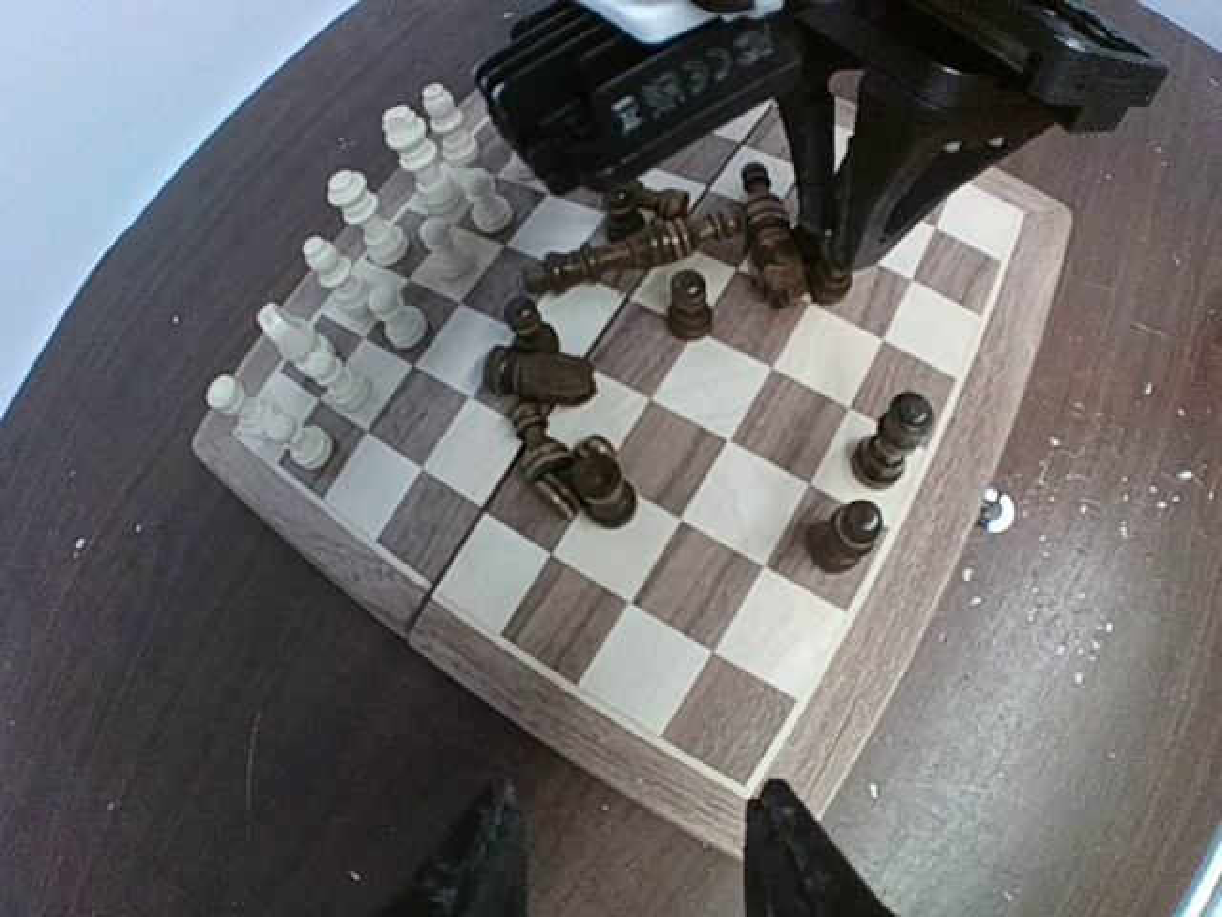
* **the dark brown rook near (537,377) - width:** 0.6 in
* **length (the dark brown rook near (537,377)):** 1.4 in
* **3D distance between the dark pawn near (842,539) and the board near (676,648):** 2.4 in
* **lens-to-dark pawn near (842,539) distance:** 6.4 in
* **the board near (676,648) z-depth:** 7.5 in
